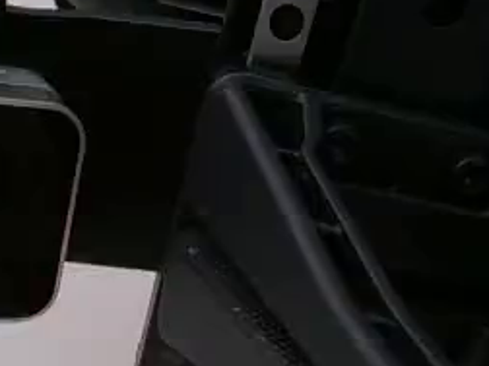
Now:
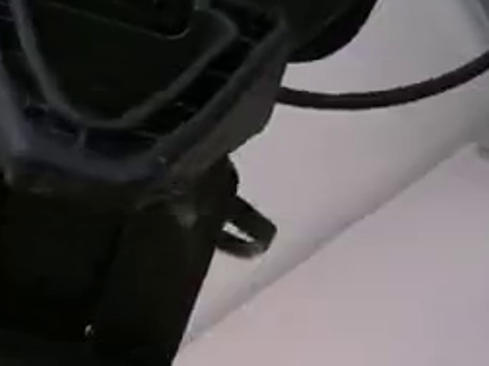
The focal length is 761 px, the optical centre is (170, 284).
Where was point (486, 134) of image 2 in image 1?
out of view
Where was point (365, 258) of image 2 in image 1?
hidden
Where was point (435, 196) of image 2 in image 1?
out of view
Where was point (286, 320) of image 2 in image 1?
hidden
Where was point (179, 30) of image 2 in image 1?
moved
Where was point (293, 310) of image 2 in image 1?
hidden
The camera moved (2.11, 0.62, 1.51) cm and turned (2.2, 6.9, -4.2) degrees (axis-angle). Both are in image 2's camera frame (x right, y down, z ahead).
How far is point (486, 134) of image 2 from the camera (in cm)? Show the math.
Match in image 1: out of view, so can't triangulate
Depth ~ 87.7 cm
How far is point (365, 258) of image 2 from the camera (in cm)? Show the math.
Match in image 1: hidden, so can't triangulate
Depth ~ 88.2 cm
